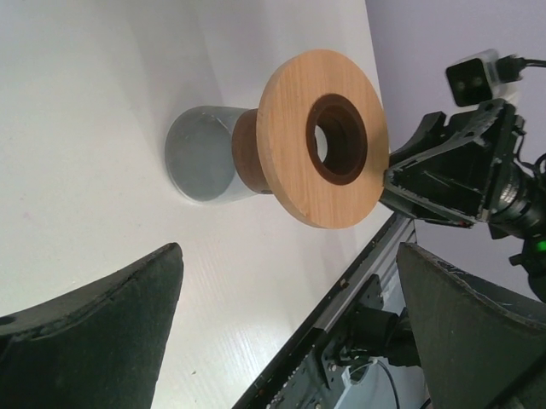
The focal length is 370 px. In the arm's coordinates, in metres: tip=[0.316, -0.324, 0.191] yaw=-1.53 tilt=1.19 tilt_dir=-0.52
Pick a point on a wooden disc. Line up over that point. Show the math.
Wooden disc: pixel (320, 94)
Going straight down, the gripper lands at: (86, 235)
Offset right in the picture ≈ 0.081 m
Offset up in the picture ≈ 0.092 m
Picture right, in the arm's axes = (cos(yaw), sin(yaw)) = (cos(-1.53), sin(-1.53)) = (0.041, -0.999)
Picture up, in the arm's axes = (-sin(yaw), cos(yaw)) = (0.999, 0.041)
Move = offset right × picture right + offset up × picture up = 0.081 × (0.041, -0.999) + 0.092 × (0.999, 0.041) = (0.095, -0.077) m
New position = tip + move = (0.316, -0.324) + (0.095, -0.077) = (0.411, -0.401) m
Distance to move = √(0.095² + (-0.077)²) = 0.122 m
Lined up already (within 0.02 m)? 0.122 ≥ 0.02, so no
